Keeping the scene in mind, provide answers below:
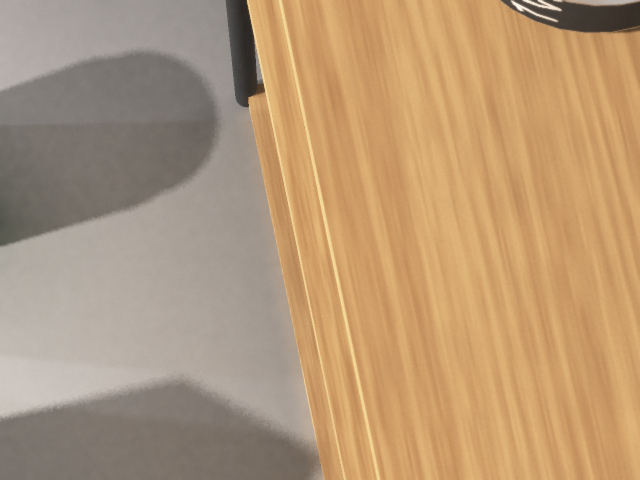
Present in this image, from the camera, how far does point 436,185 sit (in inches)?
29.76

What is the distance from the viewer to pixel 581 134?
0.759 meters

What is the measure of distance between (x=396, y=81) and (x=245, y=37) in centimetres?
41.6

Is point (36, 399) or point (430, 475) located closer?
point (430, 475)

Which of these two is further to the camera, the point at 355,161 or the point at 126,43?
the point at 126,43

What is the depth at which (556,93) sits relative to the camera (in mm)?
762

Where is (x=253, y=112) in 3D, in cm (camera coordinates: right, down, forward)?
(-3.2, -6.1, 126.6)

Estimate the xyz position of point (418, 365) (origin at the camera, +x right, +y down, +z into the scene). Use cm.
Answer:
(2.8, 3.5, 74.4)

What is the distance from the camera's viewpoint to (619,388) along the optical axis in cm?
74.3

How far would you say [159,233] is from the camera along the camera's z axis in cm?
127.0

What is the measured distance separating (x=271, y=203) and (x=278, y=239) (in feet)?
0.058

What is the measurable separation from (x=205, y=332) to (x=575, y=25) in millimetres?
531

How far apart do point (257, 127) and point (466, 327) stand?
52.8cm

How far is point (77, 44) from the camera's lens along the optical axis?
4.234 feet

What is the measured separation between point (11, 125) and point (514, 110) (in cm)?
56.0

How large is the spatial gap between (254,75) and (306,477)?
190 millimetres

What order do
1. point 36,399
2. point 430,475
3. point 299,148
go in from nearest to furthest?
1. point 430,475
2. point 299,148
3. point 36,399

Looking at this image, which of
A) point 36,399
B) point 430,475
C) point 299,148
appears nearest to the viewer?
point 430,475

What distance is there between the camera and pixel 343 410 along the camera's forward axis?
3.242 feet

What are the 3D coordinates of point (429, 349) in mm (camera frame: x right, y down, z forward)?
(31, 31, 745)

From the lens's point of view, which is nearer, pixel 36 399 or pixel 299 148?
pixel 299 148

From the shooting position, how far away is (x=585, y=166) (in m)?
0.757

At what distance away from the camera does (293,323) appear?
4.086ft
